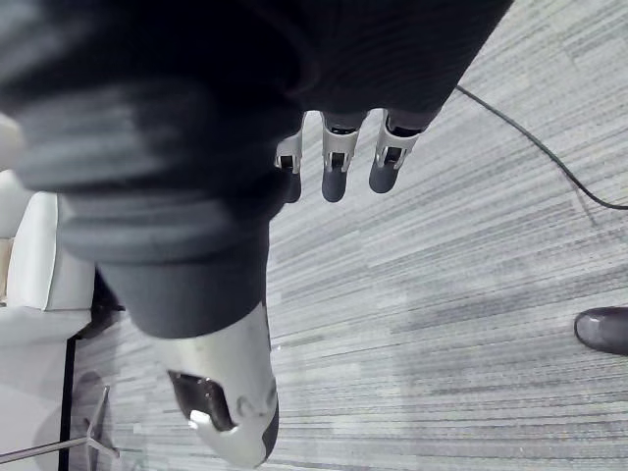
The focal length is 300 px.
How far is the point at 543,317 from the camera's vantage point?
475 mm

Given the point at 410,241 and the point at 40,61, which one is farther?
the point at 410,241

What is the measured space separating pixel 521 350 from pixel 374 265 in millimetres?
302

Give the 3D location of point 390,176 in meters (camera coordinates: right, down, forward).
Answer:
(0.049, -0.041, 0.171)

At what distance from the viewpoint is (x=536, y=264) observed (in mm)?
490

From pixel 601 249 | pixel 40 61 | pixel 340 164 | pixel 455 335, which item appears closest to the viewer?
pixel 40 61

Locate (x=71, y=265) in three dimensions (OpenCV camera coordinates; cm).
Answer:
(-105.8, 8.3, 133.2)

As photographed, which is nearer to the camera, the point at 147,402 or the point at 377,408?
the point at 377,408

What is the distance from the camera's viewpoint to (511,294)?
1.654 ft

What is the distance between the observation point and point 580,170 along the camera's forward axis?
18.54 inches

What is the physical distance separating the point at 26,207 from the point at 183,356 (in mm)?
1979

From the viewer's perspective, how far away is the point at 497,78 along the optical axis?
1.869 feet

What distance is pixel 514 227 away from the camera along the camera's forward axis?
51.6 centimetres

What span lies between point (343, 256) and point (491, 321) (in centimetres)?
33.0

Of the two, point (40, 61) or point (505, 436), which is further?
point (505, 436)

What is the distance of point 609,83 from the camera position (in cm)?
46.2

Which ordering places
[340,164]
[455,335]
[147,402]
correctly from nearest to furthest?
[340,164], [455,335], [147,402]

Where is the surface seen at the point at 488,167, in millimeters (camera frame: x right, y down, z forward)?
(346, -151, 556)

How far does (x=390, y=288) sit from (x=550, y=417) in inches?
12.75

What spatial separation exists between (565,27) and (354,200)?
1.626ft

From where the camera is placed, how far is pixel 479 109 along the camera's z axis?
58.5 centimetres

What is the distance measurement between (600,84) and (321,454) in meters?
0.90

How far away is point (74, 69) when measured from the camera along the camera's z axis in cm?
3.5
